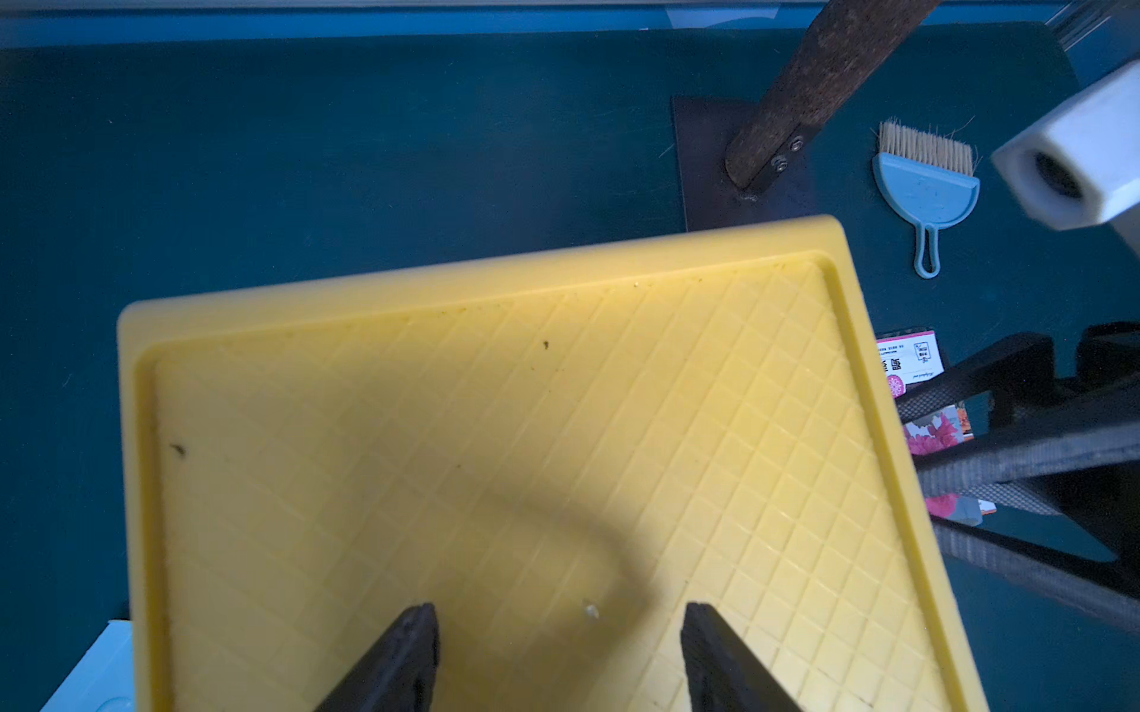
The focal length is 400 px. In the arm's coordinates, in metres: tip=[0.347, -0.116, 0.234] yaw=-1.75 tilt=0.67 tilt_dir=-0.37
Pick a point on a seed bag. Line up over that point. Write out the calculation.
Seed bag: at (912, 364)
Where the gripper would land: (562, 590)
Gap right in the image ~ 0.367 m
Gap up in the image ~ 0.106 m
Image right, in the arm's axes = (cos(yaw), sin(yaw)) = (cos(-1.75), sin(-1.75)) = (-0.178, -0.984)
Image up, in the arm's axes = (-sin(yaw), cos(yaw)) = (0.984, -0.178)
Move = gap right * image right + gap up * image up = 0.367 * (-0.178, -0.984) + 0.106 * (0.984, -0.178) = (0.039, -0.380) m
New position = tip + move = (0.347, -0.116) + (0.039, -0.380) = (0.386, -0.496) m
Distance to move = sqrt(0.039**2 + (-0.380)**2) = 0.382 m
Lined up before the move (within 0.02 m)? 0.382 >= 0.02, so no
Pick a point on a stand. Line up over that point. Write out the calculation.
Stand: at (739, 160)
Where the gripper would land: (562, 590)
Gap right in the image ~ 0.191 m
Gap up in the image ~ 0.273 m
Image right, in the arm's axes = (cos(yaw), sin(yaw)) = (cos(-1.75), sin(-1.75)) = (-0.178, -0.984)
Image up, in the arm's axes = (-sin(yaw), cos(yaw)) = (0.984, -0.178)
Move = gap right * image right + gap up * image up = 0.191 * (-0.178, -0.984) + 0.273 * (0.984, -0.178) = (0.235, -0.237) m
New position = tip + move = (0.347, -0.116) + (0.235, -0.237) = (0.582, -0.353) m
Distance to move = sqrt(0.235**2 + (-0.237)**2) = 0.334 m
Lined up before the move (within 0.02 m)? 0.334 >= 0.02, so no
